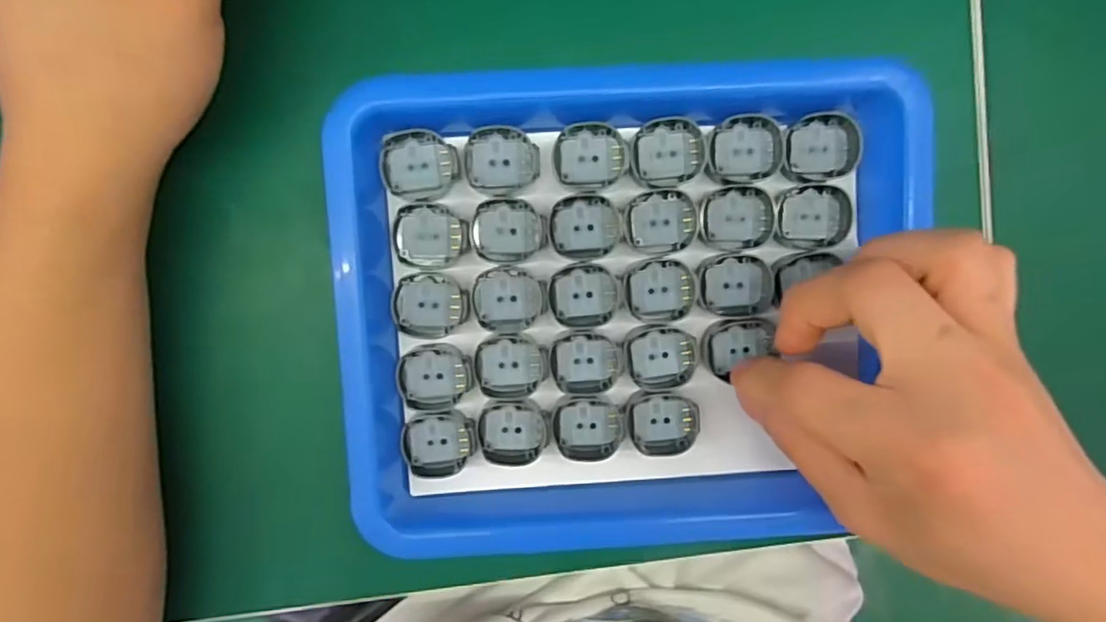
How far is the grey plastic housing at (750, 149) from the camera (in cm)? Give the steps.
Opposite edges: (709, 149), (781, 149)
Physical size ≈ 2.7 cm
Size in the image = 781 − 709 = 72 px
Focal length ≈ 610 px
Distance = focal length × physical size ÷ size in the image = 610 × 2.7 ÷ 72 = 22.9 cm
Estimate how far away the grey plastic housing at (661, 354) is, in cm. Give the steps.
Opposite edges: (626, 357), (696, 357)
Physical size ≈ 2.7 cm
Size in the image = 696 − 626 = 70 px
Distance = focal length × physical size ÷ size in the image = 610 × 2.7 ÷ 70 = 23.5 cm
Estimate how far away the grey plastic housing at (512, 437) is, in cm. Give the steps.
Opposite edges: (477, 433), (547, 433)
Physical size ≈ 2.7 cm
Size in the image = 547 − 477 = 70 px
Distance = focal length × physical size ÷ size in the image = 610 × 2.7 ÷ 70 = 23.5 cm
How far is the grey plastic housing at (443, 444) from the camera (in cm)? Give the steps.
Opposite edges: (402, 444), (474, 444)
Physical size ≈ 2.8 cm
Size in the image = 474 − 402 = 72 px
Distance = focal length × physical size ÷ size in the image = 610 × 2.8 ÷ 72 = 23.7 cm
